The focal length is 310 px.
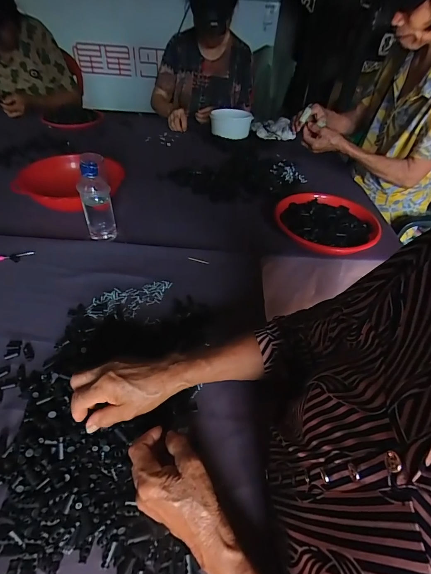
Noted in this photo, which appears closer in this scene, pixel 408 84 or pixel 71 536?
pixel 71 536

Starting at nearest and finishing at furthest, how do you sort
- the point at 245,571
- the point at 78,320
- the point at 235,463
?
the point at 245,571 → the point at 235,463 → the point at 78,320

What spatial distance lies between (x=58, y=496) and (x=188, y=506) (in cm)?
14.9

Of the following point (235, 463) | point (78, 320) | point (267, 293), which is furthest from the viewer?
point (267, 293)

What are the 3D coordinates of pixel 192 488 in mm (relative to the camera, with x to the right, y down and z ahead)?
(-22, 193, 298)

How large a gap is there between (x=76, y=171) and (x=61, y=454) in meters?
0.72

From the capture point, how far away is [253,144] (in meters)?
1.22

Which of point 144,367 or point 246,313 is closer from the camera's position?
point 144,367

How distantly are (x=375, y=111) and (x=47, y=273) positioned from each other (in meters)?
1.08

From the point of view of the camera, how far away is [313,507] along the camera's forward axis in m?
0.26

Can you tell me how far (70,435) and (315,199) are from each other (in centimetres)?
81.7

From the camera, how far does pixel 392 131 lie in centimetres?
92.1

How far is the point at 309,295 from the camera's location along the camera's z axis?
81.9 centimetres

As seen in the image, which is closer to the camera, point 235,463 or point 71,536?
point 71,536

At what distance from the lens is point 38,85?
1383 mm

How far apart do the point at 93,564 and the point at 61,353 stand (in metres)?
0.27

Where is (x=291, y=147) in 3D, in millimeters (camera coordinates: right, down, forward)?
(306, -558, 1244)

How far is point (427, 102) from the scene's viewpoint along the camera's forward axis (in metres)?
0.80

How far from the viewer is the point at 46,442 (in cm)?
35.9

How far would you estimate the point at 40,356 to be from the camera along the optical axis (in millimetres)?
472

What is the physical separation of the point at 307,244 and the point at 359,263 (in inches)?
5.30

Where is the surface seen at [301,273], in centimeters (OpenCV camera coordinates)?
(21.0, -3.2, 75.6)

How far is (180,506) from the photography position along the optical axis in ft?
0.95
